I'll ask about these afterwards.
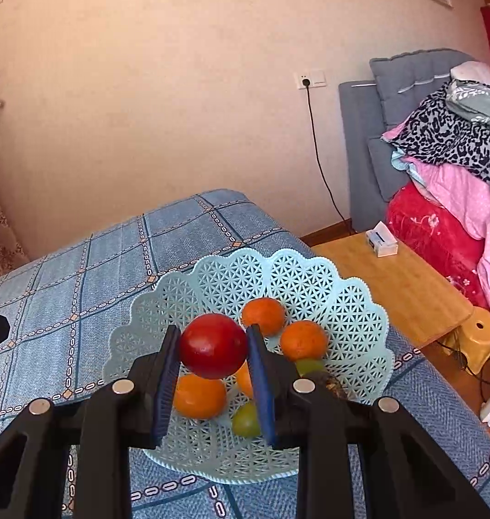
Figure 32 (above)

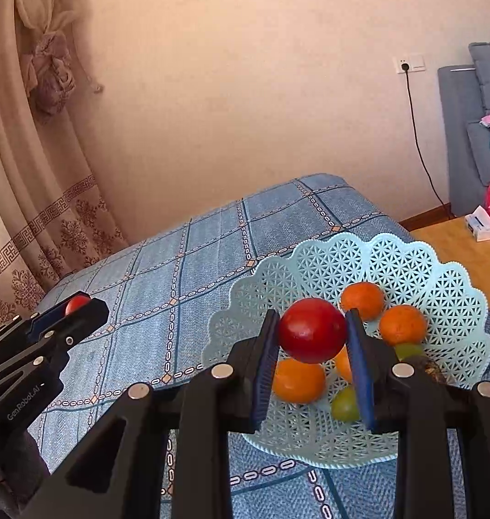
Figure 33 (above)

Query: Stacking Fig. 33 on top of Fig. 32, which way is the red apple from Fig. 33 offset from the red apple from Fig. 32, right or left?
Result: Right
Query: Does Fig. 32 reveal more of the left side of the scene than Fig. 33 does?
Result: No
